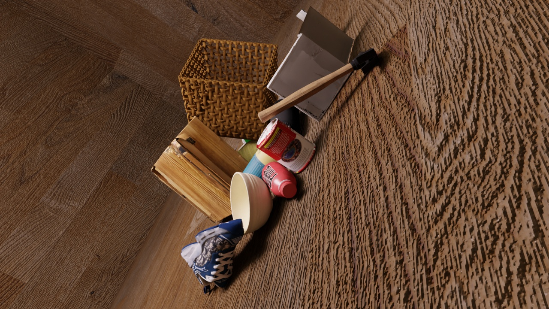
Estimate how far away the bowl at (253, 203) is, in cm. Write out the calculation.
Edge pixels: (245, 173), (245, 234)
Physical size parallel to the image plane ≈ 14.8 cm
Apparent size = 234 - 173 = 61 px
Focal length ≈ 390 px
Distance = focal length · physical size / apparent size = 390 · 14.8 / 61 = 94.6 cm
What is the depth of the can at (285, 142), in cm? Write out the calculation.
Edge pixels: (263, 130), (309, 162)
Physical size parallel to the image plane ≈ 13.5 cm
Apparent size = √((309 - 263)² + (162 - 130)²) = 56 px
Distance = focal length · physical size / apparent size = 390 · 13.5 / 56 = 94.0 cm
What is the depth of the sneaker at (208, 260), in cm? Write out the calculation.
Edge pixels: (182, 257), (241, 220)
Physical size parallel to the image plane ≈ 16.7 cm
Apparent size = √((241 - 182)² + (257 - 220)²) = 70 px
Distance = focal length · physical size / apparent size = 390 · 16.7 / 70 = 93.0 cm
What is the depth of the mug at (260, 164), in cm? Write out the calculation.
Edge pixels: (259, 149), (244, 173)
Physical size parallel to the image plane ≈ 7.8 cm
Apparent size = √((259 - 244)² + (173 - 149)²) = 28 px
Distance = focal length · physical size / apparent size = 390 · 7.8 / 28 = 108.6 cm
